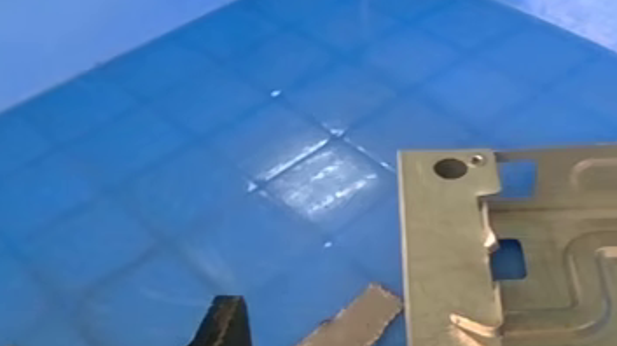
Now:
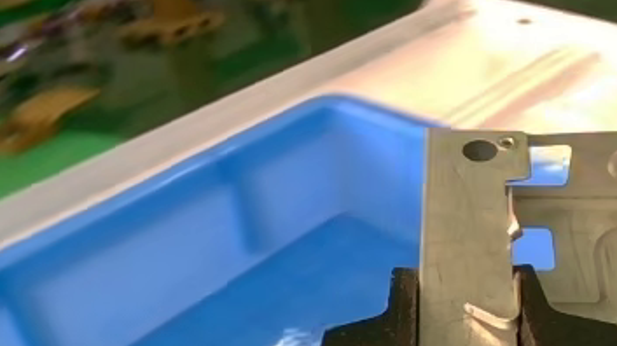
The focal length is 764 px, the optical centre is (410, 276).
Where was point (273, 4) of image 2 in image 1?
out of view
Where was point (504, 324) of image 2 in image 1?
moved
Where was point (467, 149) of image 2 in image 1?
moved
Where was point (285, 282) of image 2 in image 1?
[263, 25]
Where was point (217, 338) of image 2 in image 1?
[157, 92]
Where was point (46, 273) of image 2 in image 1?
out of view
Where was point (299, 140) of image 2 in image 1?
out of view
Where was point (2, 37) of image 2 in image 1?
out of view
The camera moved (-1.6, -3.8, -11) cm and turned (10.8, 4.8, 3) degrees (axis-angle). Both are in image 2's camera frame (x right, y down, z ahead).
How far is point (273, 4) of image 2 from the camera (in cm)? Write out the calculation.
In image 1: out of view, so can't triangulate
Estimated depth ~ 357.2 cm
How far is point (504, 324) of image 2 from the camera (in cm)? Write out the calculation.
In image 1: it moved, so can't triangulate
Estimated depth ~ 14.9 cm
